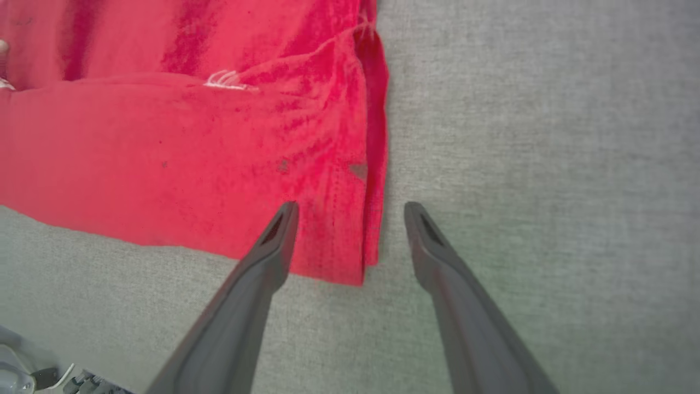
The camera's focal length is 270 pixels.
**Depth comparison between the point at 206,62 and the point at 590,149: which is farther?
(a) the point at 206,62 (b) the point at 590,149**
(a)

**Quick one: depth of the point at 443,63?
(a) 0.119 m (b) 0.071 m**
(a)

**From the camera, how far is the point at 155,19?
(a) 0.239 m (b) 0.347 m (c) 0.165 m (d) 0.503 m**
(c)

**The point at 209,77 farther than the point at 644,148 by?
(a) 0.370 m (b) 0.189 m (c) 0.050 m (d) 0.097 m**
(c)

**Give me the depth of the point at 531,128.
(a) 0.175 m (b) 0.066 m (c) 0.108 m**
(c)

